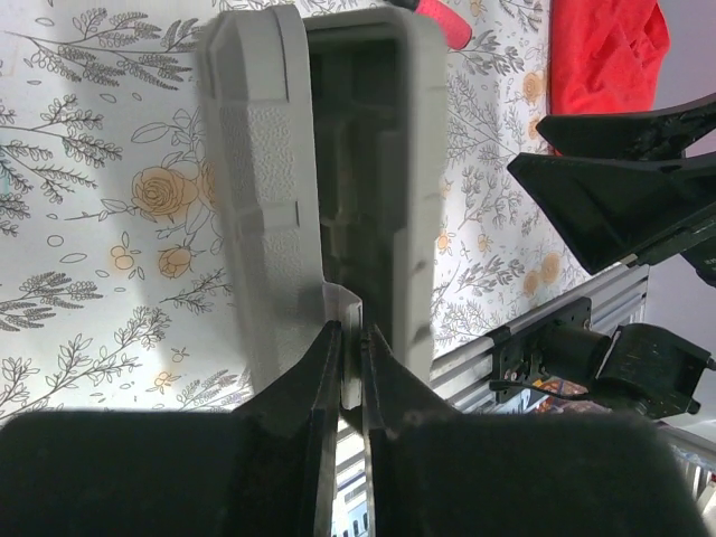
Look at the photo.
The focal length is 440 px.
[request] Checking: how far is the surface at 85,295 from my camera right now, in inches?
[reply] 8.7 inches.
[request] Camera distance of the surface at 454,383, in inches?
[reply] 16.9 inches.
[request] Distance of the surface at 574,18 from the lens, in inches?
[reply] 16.4 inches.
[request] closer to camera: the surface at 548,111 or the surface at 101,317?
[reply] The surface at 101,317.
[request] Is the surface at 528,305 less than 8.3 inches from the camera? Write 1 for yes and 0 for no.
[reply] 0
